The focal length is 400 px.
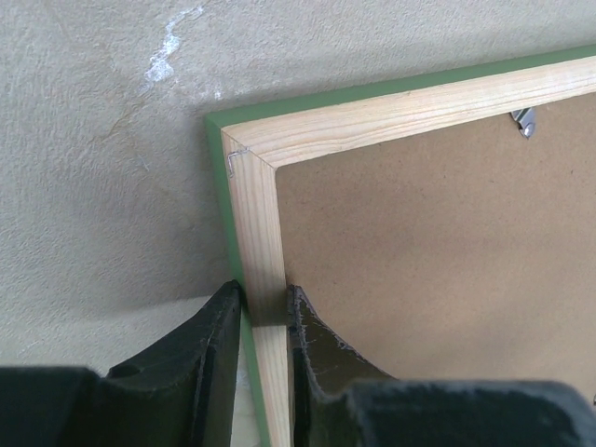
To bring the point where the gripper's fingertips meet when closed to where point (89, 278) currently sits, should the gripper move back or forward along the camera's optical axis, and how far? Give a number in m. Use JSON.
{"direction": "back", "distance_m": 0.021}

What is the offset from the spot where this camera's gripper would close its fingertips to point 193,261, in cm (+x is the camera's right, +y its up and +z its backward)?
(-2.5, 1.2, 0.7)

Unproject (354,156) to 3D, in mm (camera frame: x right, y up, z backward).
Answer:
(20, 24, -143)

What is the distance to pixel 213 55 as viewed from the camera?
0.12 m

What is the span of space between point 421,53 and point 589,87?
8.0 cm

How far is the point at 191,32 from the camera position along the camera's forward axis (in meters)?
0.11

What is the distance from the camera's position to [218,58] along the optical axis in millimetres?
118

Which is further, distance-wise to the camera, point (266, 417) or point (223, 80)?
point (266, 417)

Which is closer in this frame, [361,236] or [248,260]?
[248,260]

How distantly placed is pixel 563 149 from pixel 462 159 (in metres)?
0.07

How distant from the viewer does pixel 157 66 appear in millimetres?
111

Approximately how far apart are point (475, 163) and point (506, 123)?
0.81 inches

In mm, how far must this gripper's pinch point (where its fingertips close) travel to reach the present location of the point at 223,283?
16

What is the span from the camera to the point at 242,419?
7.33 inches

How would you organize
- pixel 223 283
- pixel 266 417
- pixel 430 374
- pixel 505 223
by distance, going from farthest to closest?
pixel 430 374 > pixel 505 223 > pixel 266 417 > pixel 223 283

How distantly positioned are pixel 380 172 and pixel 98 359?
12.4 cm

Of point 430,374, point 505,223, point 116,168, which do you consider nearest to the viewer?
point 116,168

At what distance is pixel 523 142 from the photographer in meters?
0.18

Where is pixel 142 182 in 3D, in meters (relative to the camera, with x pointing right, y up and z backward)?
(-0.048, 0.013, -0.122)

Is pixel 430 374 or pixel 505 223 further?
pixel 430 374

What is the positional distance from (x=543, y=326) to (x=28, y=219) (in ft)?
0.95

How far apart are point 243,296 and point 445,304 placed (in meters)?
0.12

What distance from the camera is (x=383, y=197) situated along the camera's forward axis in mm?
158

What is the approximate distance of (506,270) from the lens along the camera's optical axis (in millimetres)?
217

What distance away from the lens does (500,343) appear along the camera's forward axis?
0.25 meters

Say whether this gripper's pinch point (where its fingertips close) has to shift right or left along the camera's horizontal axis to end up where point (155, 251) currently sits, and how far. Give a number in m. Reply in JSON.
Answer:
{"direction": "left", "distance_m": 0.035}

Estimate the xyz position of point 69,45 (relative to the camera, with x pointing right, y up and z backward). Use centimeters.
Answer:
(-5.9, 4.6, -10.0)
